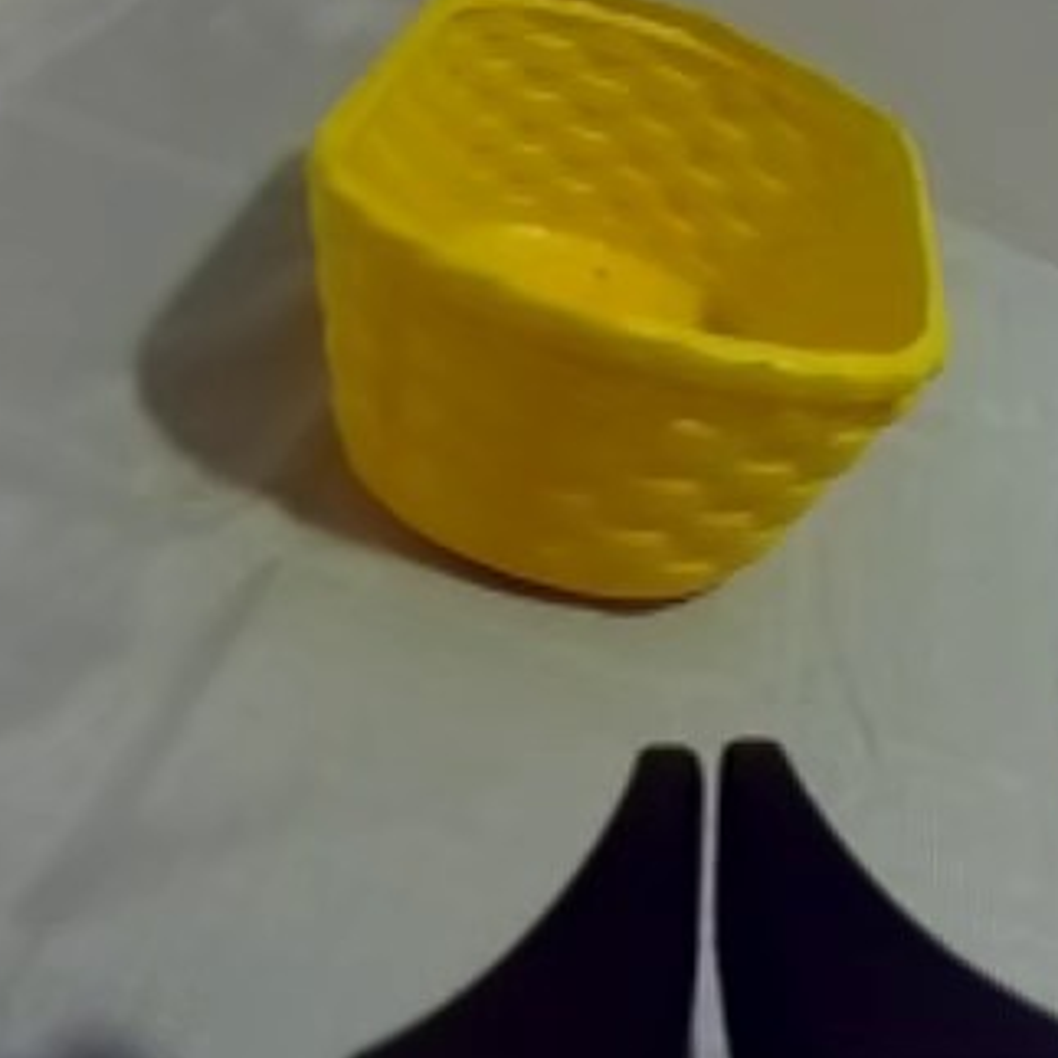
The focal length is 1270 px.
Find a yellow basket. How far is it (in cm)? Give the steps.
Location: (709, 394)
Opposite edges: (316, 148), (872, 434)
Size in the image = √((872 - 316)² + (434 - 148)²) = 625 px
Physical size ≈ 17.3 cm
Distance = focal length × physical size / size in the image = 1270 × 17.3 / 625 = 35.2 cm
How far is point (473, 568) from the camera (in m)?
0.395
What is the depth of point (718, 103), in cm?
49.9
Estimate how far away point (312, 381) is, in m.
0.432
